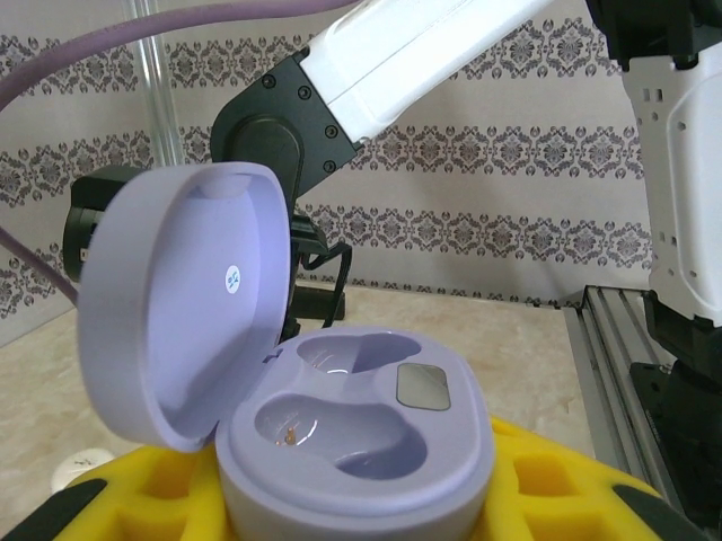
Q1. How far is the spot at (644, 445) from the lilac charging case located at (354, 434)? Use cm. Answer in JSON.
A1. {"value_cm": 43.9}

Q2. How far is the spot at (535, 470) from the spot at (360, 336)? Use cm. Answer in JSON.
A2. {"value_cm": 4.1}

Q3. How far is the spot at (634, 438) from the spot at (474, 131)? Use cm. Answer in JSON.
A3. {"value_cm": 44.4}

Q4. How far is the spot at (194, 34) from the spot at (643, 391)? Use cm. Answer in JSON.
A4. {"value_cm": 80.4}

